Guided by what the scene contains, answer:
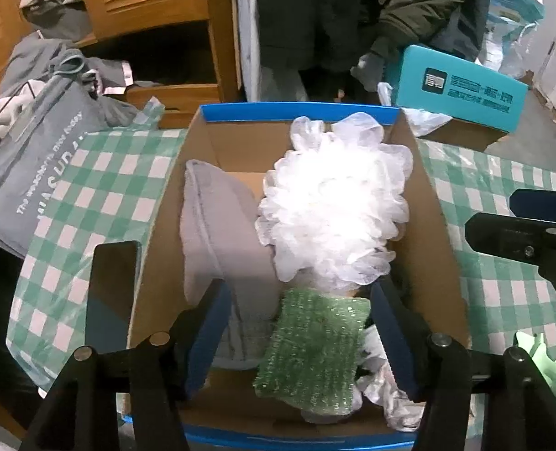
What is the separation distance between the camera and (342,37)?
47.1cm

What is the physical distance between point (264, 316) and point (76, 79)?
54.3 centimetres

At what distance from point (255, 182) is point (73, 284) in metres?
0.29

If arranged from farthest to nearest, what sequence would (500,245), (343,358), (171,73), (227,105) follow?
(171,73)
(227,105)
(343,358)
(500,245)

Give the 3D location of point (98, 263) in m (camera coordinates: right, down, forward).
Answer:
(-0.237, 0.052, 0.313)

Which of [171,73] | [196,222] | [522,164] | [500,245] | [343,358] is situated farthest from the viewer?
[171,73]

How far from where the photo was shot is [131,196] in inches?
14.38

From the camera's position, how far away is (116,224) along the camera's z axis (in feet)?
1.13

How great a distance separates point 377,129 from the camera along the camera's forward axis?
0.706 ft

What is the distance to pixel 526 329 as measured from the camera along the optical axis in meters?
0.23

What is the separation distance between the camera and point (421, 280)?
217 mm

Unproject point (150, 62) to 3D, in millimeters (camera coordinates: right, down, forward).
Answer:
(-468, -568, 798)

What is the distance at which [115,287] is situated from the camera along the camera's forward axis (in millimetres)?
297

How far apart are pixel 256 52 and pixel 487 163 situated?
537 mm

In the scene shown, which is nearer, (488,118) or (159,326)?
(159,326)

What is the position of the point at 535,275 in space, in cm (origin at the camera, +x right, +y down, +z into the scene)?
(37.0, 8.0, 27.2)

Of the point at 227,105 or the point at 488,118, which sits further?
the point at 488,118

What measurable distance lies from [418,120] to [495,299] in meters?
0.39

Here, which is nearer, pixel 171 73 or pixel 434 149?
pixel 434 149

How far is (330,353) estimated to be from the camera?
196 millimetres

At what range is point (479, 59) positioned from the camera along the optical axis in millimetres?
424

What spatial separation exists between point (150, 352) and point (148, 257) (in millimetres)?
137

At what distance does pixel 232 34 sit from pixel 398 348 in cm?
79.5
